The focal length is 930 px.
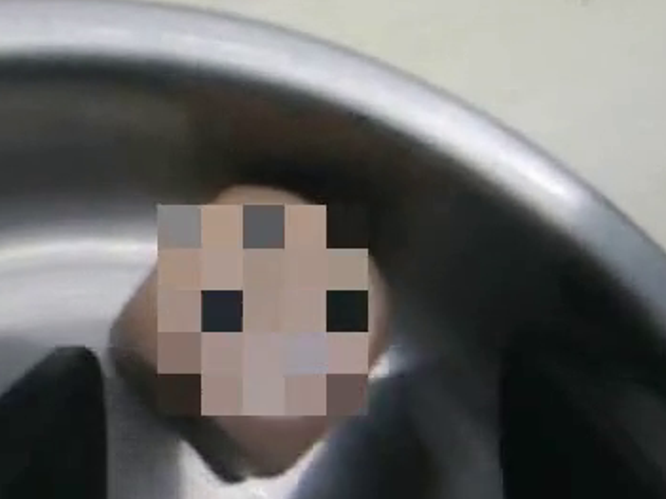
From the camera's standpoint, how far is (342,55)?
0.11 meters

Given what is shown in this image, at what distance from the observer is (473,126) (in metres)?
0.11

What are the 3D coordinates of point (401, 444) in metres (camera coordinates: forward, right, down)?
(0.141, 0.010, 0.029)

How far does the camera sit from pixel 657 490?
8.1 cm

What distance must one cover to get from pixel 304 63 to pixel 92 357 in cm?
4.3

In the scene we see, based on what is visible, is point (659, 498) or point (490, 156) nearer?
point (659, 498)

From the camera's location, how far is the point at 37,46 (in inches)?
3.99

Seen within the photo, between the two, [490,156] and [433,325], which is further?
[433,325]

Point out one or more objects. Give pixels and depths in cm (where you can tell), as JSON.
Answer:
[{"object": "tan die", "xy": [259, 329]}, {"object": "steel bowl", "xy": [287, 76], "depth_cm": 10.6}]

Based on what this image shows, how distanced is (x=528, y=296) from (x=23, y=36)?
6.9cm

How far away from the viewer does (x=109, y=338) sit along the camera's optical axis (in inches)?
5.34

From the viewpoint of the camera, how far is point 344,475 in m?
0.14

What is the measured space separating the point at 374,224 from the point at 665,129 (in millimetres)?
76

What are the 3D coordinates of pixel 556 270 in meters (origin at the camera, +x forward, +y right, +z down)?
(0.114, 0.027, 0.002)

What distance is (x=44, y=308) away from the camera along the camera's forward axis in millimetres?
134

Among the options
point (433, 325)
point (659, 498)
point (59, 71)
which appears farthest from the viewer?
point (433, 325)

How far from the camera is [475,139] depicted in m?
0.11

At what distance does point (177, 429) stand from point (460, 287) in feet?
0.15
